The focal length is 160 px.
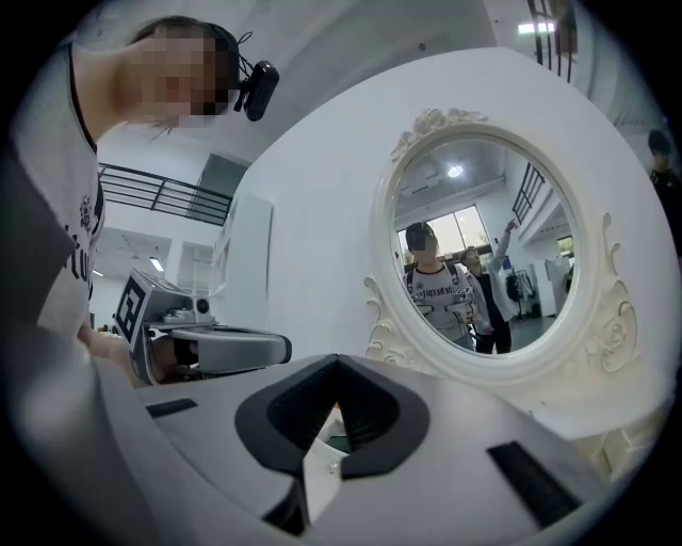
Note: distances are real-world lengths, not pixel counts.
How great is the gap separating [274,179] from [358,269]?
4.278 ft

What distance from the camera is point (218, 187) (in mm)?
3069

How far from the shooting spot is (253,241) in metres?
0.951

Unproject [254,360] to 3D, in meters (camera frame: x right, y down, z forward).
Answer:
(-0.068, 0.068, 0.106)

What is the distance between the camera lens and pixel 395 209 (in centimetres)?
42.0

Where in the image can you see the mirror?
(486, 260)

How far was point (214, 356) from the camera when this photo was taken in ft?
0.305

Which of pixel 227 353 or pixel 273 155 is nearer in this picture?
pixel 227 353

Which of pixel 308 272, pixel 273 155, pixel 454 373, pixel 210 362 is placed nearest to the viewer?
pixel 210 362

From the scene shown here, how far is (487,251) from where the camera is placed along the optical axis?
28.3 cm

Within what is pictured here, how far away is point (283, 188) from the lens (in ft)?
3.480

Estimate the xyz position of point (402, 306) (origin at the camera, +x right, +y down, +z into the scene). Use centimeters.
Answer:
(13.8, 7.9, 35.5)

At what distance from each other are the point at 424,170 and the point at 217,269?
1628 millimetres

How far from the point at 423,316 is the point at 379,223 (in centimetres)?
26.2

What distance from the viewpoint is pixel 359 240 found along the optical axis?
0.514 metres

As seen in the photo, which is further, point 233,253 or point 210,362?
point 233,253

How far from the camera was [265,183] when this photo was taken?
4.696 feet

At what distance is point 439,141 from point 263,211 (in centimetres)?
110.4
